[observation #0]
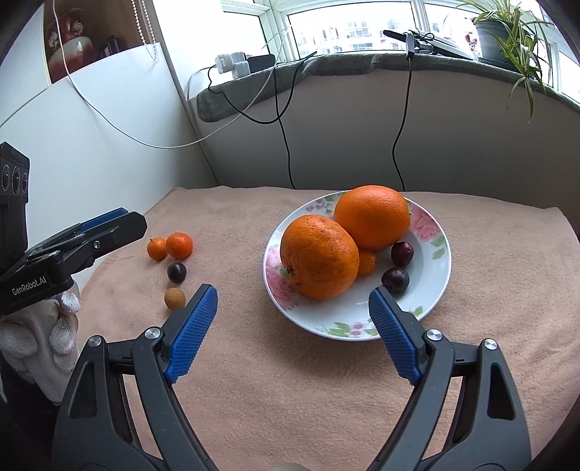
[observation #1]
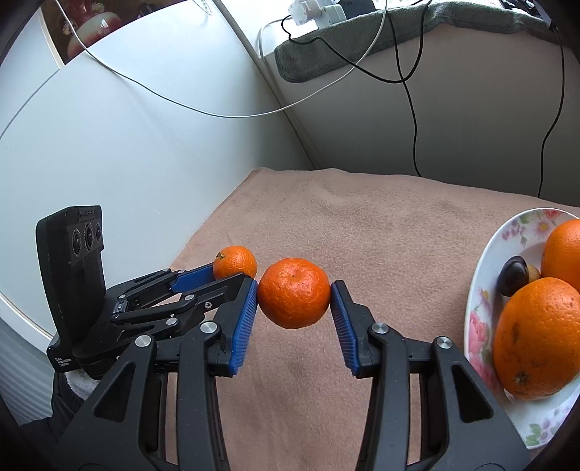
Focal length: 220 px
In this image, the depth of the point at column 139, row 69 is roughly 8.3 inches.
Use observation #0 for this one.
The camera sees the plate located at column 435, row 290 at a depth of 5.7 inches.
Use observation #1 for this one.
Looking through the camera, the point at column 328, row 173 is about 11.7 inches away.
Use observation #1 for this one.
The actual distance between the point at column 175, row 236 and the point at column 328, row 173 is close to 10.0 inches.
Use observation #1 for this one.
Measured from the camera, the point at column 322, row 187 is 11.1 inches away.
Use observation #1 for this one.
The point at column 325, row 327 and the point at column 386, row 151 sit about 12.8 inches from each other.
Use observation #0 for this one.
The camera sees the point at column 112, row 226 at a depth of 4.1 inches.
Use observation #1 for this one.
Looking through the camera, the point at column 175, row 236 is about 12.8 inches away.
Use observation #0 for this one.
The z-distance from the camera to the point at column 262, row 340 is 7.2 inches.
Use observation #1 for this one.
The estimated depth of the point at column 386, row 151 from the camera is 14.1 inches.
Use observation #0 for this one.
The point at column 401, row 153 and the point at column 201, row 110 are 18.2 inches apart.
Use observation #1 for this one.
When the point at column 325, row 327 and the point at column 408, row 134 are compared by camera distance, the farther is the point at column 408, row 134.
